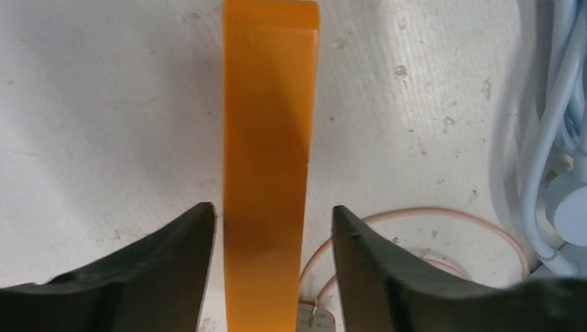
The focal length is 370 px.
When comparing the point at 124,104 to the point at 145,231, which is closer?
the point at 124,104

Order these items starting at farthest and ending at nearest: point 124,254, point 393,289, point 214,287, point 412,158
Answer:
point 214,287
point 412,158
point 124,254
point 393,289

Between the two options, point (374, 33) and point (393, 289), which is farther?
point (374, 33)

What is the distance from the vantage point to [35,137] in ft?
0.556

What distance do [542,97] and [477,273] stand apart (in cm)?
10.8

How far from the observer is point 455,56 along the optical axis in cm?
17.2

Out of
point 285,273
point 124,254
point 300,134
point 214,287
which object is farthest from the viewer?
point 214,287

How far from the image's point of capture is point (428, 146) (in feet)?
0.617

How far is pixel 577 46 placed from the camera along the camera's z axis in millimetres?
151

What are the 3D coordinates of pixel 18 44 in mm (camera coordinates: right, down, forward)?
(-120, -53, 154)

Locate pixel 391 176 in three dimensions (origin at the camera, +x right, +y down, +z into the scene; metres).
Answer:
(0.051, 0.006, 0.193)

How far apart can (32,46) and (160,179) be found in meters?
0.080

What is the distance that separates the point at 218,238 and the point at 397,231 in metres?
0.100

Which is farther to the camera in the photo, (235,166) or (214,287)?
(214,287)

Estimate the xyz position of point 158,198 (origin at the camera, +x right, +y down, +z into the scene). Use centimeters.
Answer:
(-7.0, 1.7, 18.7)

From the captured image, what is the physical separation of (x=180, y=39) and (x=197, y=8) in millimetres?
15

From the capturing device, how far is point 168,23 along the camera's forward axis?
0.512 feet

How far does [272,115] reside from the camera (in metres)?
0.116

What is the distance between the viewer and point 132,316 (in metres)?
0.071

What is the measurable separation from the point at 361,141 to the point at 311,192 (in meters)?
0.037

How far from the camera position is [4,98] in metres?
0.162

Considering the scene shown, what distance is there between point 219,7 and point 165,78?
40mm

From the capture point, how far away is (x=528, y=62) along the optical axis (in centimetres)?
17.6
